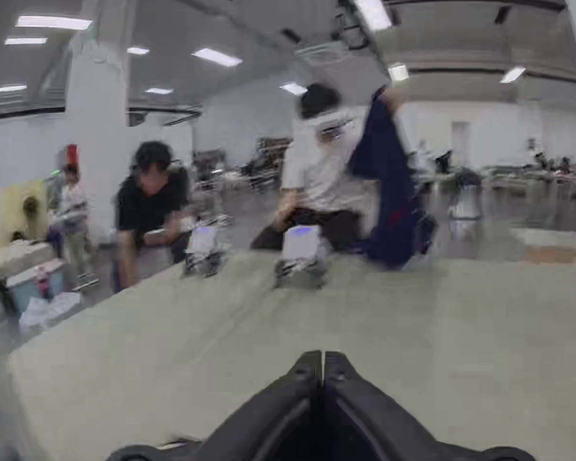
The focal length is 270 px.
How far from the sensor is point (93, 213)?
3574mm

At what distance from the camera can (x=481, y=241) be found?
251.7cm

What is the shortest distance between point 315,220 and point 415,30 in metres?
8.995

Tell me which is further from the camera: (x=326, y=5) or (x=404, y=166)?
(x=326, y=5)

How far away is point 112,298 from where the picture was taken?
3.024ft

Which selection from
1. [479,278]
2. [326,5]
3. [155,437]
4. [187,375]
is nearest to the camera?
[155,437]

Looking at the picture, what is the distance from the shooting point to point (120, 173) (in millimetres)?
3900

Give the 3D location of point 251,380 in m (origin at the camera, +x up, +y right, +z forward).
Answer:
(-0.287, -0.077, 0.475)

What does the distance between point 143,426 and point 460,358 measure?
61.6 centimetres

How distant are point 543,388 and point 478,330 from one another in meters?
0.223

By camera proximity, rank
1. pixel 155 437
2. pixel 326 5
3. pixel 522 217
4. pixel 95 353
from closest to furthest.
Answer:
pixel 155 437 < pixel 95 353 < pixel 522 217 < pixel 326 5

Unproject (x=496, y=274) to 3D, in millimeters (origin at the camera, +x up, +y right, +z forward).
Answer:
(-147, 704, 733)

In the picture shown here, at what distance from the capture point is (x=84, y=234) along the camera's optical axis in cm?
330.0

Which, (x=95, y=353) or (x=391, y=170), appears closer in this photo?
(x=95, y=353)

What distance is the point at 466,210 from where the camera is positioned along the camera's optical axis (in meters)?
2.640

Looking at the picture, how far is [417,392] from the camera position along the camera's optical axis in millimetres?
378

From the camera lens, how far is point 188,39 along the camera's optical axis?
6.771 meters

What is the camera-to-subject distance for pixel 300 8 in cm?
579.4

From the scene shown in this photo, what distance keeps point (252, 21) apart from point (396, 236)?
829.8 centimetres

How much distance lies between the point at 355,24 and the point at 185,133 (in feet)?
13.454

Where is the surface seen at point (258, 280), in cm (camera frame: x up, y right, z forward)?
(-17.8, -10.7, 96.3)

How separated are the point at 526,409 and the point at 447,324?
29.7 centimetres

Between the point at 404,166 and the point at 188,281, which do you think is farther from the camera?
the point at 188,281
